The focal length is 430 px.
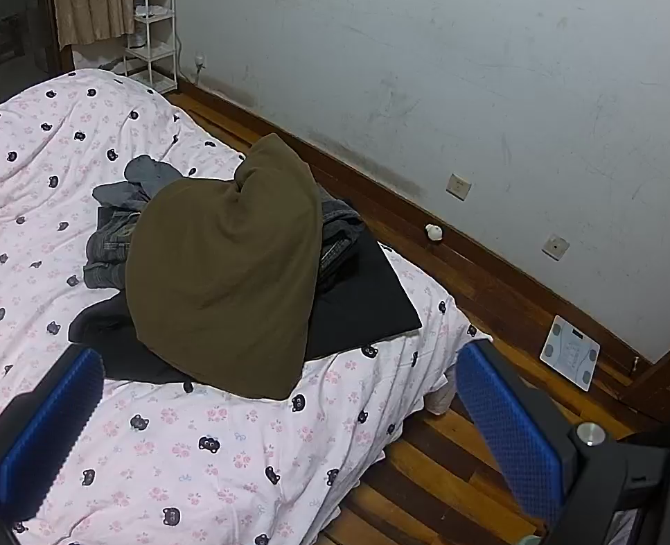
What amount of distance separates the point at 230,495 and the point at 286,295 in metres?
0.339

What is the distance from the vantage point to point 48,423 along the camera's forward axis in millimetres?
80

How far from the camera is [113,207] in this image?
2.763 feet

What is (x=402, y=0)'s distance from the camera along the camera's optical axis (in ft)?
4.070

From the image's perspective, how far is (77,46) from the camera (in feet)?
5.993

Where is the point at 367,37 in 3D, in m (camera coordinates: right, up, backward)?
(0.142, 0.866, -1.424)

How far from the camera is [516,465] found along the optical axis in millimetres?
90

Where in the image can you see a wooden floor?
[430,484]

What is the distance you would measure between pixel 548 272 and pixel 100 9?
248.9 cm

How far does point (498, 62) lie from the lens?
118.9 cm

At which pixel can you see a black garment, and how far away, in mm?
(361, 304), 806 mm

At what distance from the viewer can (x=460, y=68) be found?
1.288 m

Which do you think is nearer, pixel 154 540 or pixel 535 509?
pixel 535 509

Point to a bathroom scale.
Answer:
(572, 352)

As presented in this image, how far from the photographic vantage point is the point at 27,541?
42.5cm

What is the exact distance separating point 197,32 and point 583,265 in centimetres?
217.5

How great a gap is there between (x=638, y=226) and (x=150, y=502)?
4.995ft

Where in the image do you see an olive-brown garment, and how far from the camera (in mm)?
(229, 269), 678 mm

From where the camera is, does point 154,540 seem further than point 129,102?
No

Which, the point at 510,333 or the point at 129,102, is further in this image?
the point at 510,333

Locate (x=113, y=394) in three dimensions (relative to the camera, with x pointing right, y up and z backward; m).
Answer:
(-0.363, -0.217, -0.632)
